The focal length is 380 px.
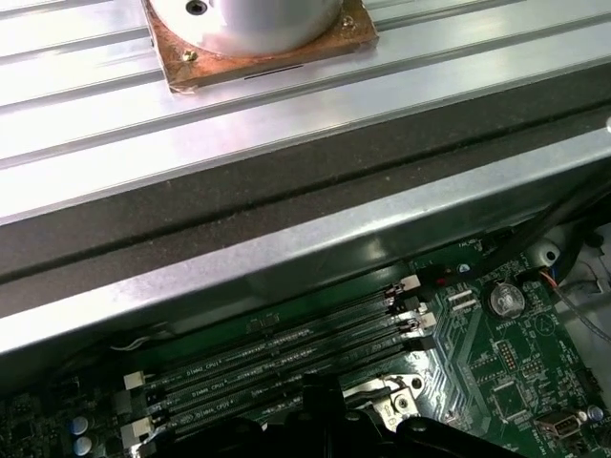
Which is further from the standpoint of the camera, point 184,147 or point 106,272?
point 184,147

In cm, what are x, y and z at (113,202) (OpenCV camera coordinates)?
(-3.0, -0.5, 5.8)

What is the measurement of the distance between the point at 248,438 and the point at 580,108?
109mm

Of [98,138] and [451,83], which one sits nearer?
[98,138]

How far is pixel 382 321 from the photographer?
204 mm

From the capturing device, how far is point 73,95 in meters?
0.25

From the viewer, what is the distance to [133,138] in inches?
9.79

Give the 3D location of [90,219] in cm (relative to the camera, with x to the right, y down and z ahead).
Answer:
(-3.3, -0.2, 5.7)

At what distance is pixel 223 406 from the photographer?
0.19 meters

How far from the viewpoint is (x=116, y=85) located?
259 millimetres

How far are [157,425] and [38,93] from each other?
0.23m

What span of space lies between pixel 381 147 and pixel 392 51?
26.0 centimetres

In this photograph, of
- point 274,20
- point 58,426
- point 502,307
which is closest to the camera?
point 58,426

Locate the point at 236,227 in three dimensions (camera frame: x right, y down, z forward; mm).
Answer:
(-11, -1, 60)

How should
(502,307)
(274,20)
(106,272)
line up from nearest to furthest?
(106,272)
(502,307)
(274,20)

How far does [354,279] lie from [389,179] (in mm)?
145

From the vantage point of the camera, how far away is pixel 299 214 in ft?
0.20

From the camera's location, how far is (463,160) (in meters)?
0.07

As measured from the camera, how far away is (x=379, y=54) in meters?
0.28

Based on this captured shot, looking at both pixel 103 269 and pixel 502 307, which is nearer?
pixel 103 269

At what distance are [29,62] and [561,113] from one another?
1.048ft

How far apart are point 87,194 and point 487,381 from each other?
0.26m

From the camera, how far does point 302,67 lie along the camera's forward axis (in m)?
0.28
